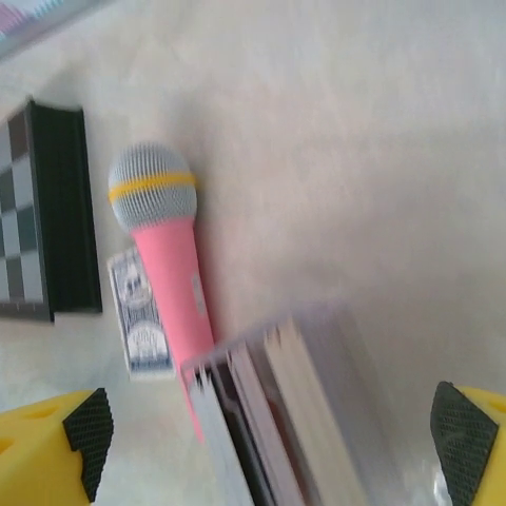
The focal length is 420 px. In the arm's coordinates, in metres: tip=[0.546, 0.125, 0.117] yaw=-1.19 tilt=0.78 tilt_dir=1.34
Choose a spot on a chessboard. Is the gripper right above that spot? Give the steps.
Chessboard: at (13, 205)
Where the gripper would land: (426, 328)
Gap right in the picture: about -0.347 m
Gap up in the picture: about 0.070 m
Picture right, in the arm's axes = (cos(yaw), sin(yaw)) = (cos(-1.19), sin(-1.19)) = (0.372, -0.928)
Picture up, in the arm's axes = (-sin(yaw), cos(yaw)) = (0.928, 0.372)
Move = gap right * picture right + gap up * picture up = -0.347 * (0.372, -0.928) + 0.070 * (0.928, 0.372) = (-0.064, 0.348) m
Target = tip + move = (0.546, 0.125) + (-0.064, 0.348) = (0.482, 0.473) m
Distance to move = sqrt((-0.064)^2 + 0.348^2) = 0.354 m
Lined up (within 0.02 m)? 0.354 >= 0.02, so no
